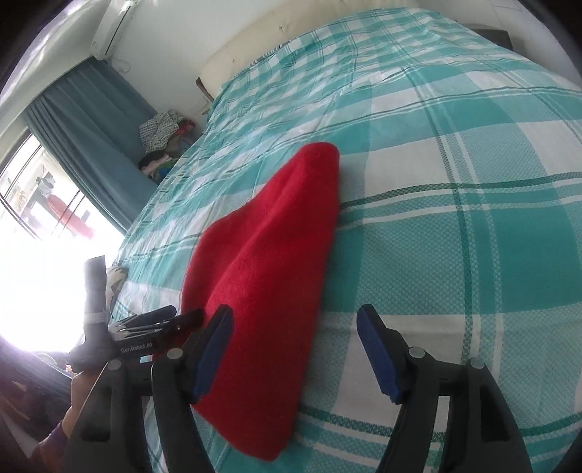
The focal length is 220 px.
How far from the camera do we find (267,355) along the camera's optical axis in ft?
0.45

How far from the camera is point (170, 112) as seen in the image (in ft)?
5.55

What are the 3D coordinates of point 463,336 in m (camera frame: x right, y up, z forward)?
(0.096, -0.049, 0.094)

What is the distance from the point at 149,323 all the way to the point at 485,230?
1.165 ft

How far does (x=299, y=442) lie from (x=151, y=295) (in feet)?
1.29

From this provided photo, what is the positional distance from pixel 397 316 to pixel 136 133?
2.62 m

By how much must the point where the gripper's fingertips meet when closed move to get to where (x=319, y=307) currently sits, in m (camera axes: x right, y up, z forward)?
(0.017, -0.005, 0.030)

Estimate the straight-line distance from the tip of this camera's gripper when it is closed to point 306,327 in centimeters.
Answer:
2.5

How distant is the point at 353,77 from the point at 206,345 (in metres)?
0.61

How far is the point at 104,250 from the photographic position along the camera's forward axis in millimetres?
1857

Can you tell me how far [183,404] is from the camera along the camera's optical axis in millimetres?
50

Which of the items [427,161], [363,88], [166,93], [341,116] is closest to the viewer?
[427,161]

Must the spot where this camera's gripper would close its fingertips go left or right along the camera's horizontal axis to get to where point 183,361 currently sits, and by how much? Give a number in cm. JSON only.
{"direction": "left", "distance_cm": 4.3}

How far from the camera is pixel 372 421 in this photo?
0.10 metres

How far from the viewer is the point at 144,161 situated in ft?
5.57

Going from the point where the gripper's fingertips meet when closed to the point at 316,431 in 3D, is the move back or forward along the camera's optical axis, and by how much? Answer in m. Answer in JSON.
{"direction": "back", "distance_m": 0.019}

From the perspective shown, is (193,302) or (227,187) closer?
(193,302)

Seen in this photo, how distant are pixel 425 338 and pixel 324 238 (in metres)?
0.10

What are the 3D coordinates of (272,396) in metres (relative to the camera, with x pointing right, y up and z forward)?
(-0.014, -0.096, 0.125)

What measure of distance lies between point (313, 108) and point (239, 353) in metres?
0.50

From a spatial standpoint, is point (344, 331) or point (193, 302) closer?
point (344, 331)

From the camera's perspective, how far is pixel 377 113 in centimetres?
25.3

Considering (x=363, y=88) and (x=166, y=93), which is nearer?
(x=363, y=88)

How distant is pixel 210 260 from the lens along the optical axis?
242 millimetres

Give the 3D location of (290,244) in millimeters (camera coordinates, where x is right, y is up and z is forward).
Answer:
(-3, 4, 166)

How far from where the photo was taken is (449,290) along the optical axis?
0.366ft

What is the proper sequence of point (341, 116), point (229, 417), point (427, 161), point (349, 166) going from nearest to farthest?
point (229, 417)
point (427, 161)
point (349, 166)
point (341, 116)
